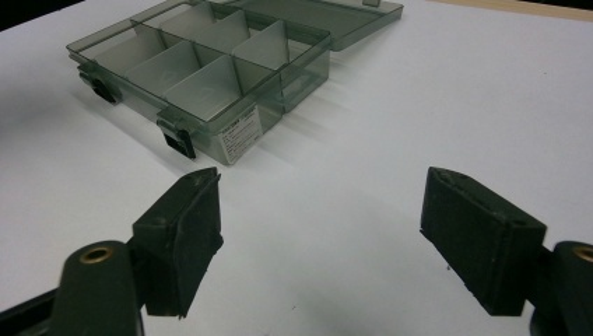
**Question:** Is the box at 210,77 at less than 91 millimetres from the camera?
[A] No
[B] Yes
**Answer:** [A]

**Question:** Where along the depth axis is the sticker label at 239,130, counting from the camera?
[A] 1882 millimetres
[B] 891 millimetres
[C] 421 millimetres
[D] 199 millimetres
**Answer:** [D]

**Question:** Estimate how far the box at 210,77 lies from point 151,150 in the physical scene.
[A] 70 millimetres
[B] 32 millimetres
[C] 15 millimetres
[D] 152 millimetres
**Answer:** [A]

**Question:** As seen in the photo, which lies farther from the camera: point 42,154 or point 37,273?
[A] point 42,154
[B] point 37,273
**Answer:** [A]

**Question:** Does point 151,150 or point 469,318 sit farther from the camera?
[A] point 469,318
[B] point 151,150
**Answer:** [B]

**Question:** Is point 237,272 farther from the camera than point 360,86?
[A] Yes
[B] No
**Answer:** [B]

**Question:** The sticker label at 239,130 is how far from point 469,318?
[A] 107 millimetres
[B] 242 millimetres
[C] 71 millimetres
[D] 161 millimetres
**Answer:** [D]

